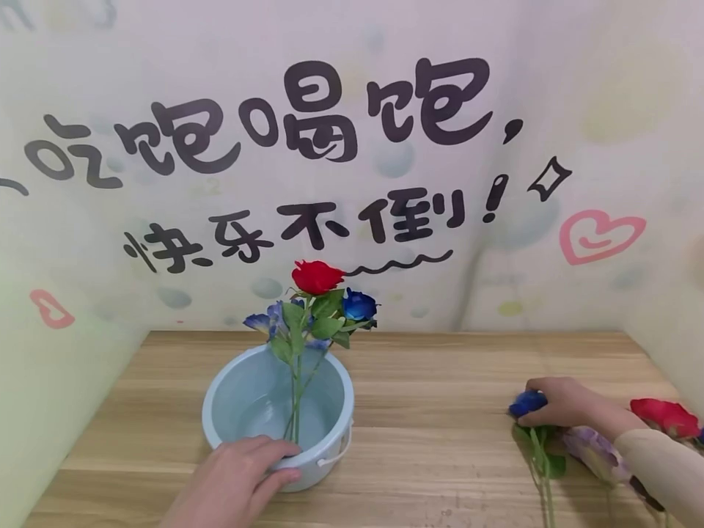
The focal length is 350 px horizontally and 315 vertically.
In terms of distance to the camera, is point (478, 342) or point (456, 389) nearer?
point (456, 389)

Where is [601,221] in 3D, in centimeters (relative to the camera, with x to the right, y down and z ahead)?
(39.6, -7.4, 58.4)

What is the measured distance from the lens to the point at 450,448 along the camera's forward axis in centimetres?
54.2

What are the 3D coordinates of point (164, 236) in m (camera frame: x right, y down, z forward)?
(-0.299, -0.049, 0.542)

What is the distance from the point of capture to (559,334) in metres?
0.760

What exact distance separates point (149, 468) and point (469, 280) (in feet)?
2.028

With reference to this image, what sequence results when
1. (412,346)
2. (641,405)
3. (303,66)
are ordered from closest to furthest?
(303,66) < (641,405) < (412,346)

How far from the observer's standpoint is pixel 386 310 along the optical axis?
0.701 meters

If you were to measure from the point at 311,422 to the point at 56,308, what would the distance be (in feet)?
1.459

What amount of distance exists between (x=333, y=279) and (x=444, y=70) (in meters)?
0.311

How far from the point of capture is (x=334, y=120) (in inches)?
17.58

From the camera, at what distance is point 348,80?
1.355ft

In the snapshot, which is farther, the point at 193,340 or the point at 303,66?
the point at 193,340

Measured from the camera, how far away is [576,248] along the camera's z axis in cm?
61.9

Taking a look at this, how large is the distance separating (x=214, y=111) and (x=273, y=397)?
1.500ft

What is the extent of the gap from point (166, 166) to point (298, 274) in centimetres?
24.1

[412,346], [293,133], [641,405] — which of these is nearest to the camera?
[293,133]

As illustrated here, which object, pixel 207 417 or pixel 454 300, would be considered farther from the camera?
pixel 454 300

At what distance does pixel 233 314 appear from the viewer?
706mm

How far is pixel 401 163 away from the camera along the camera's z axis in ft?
1.577

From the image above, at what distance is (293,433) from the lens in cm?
49.5

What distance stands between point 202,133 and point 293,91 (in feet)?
0.434

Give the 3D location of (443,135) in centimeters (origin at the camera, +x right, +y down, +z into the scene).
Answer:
(11.6, -18.1, 45.6)
